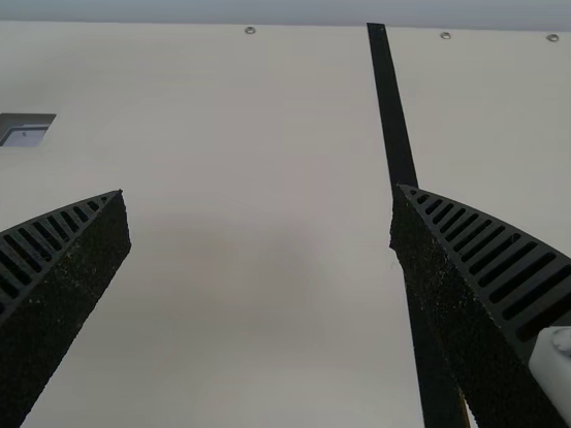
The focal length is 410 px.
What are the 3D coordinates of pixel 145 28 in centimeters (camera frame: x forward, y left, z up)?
(53.4, 18.8, 24.9)

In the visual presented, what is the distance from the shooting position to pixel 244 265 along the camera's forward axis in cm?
31.8

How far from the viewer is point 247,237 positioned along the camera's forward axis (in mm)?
333

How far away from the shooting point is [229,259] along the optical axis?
321mm

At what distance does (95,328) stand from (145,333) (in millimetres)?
36

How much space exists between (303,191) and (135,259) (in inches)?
5.95

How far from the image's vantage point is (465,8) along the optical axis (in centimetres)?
56.4

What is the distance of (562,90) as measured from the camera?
455 millimetres

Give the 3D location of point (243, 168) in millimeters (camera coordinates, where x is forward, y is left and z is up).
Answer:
(380, 40, 43)

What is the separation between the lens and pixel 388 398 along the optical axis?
25.7cm

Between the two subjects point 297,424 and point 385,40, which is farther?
point 385,40

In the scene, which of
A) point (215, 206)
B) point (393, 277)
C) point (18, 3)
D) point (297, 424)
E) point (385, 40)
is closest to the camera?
point (297, 424)

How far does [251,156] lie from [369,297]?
0.572 ft

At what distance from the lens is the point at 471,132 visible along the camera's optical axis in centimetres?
41.2

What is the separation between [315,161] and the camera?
15.15 inches

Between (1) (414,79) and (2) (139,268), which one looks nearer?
(2) (139,268)

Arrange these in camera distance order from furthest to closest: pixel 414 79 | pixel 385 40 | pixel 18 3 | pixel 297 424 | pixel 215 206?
pixel 18 3, pixel 385 40, pixel 414 79, pixel 215 206, pixel 297 424

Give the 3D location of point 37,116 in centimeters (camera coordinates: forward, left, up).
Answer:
(42.5, 26.4, 10.4)

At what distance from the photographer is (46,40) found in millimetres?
514

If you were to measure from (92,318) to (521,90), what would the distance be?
49.0cm

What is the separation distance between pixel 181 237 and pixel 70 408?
13.9 cm

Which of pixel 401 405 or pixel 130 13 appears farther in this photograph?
pixel 130 13

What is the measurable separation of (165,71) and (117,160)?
0.15m
